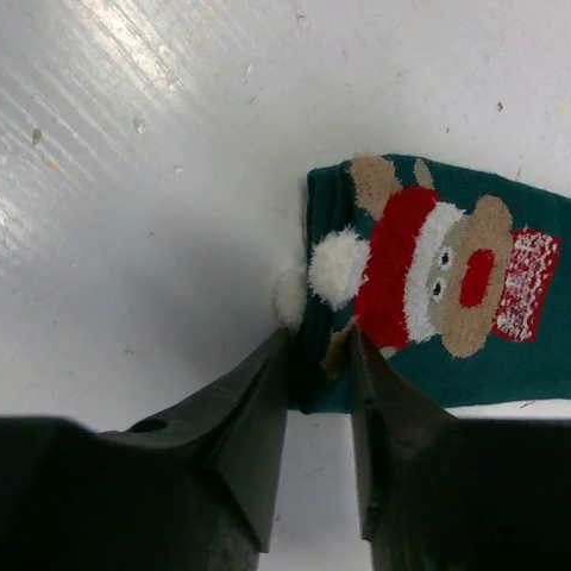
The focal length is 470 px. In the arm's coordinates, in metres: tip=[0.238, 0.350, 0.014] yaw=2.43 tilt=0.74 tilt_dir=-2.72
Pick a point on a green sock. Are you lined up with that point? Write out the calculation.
Green sock: at (501, 290)
Going straight down, the gripper lands at: (318, 341)
Gap right in the image ~ 0.066 m
Gap up in the image ~ 0.012 m
Image right, in the arm's axes = (cos(yaw), sin(yaw)) = (cos(2.43), sin(2.43)) = (-0.757, 0.653)
Image up, in the arm's axes = (-sin(yaw), cos(yaw)) = (-0.653, -0.757)
Move = gap right * image right + gap up * image up = 0.066 * (-0.757, 0.653) + 0.012 * (-0.653, -0.757) = (-0.058, 0.034) m
New position = tip + move = (0.238, 0.350) + (-0.058, 0.034) = (0.180, 0.384) m
Distance to move = sqrt((-0.058)**2 + 0.034**2) = 0.067 m
Lined up (within 0.02 m)? 0.067 >= 0.02, so no
